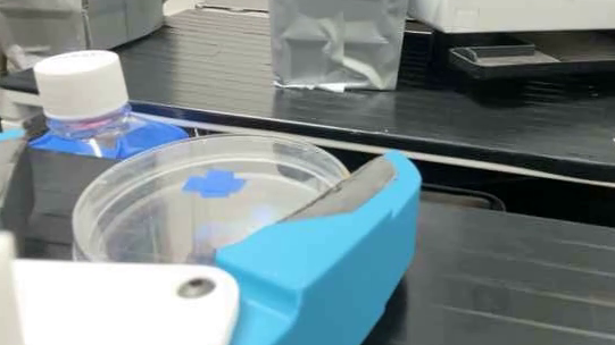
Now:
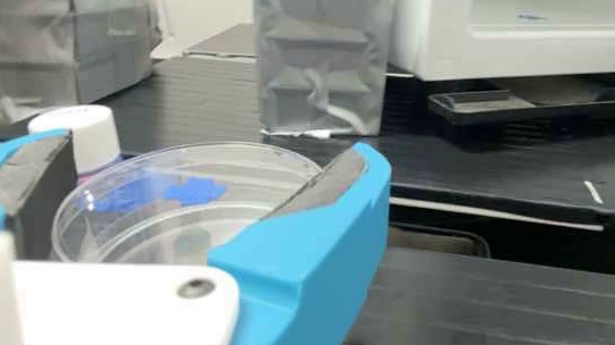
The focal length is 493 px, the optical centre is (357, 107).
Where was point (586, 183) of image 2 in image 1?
[613, 140]
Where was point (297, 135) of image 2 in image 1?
[311, 88]
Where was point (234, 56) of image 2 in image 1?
[248, 10]
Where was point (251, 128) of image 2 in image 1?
[264, 81]
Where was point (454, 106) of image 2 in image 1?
[476, 59]
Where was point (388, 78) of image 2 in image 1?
[406, 30]
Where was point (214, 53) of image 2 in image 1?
[227, 8]
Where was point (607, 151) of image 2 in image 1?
out of view
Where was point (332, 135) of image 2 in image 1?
[347, 89]
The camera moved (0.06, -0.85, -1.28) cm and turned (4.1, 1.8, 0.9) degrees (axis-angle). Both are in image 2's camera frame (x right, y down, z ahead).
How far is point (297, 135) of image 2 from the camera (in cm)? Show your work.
Match in image 1: (311, 88)
Lens distortion: small
With the camera's turn undone = (311, 88) rotated by (-4.1, -1.8, -0.9) degrees = (295, 124)
Disparity in y = 124 - 135 = -11 px
Pixels from centre = 124 - 107 = 17 px
Depth = (focal length × move down - pixels from centre × move ahead) / disparity = (493 × (-0.85) - 17 × (-1.28)) / (-11) = (-419.05 - (-21.76)) / (-11) = -397.29 / (-11) = 36.1 cm
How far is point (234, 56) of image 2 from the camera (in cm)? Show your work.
Match in image 1: (248, 10)
Lens distortion: small
With the camera's turn undone = (248, 10) rotated by (-4.1, -1.8, -0.9) degrees = (232, 47)
Disparity in y = 47 - 56 = -9 px, too small to triangulate
Depth ≈ 59.2 cm
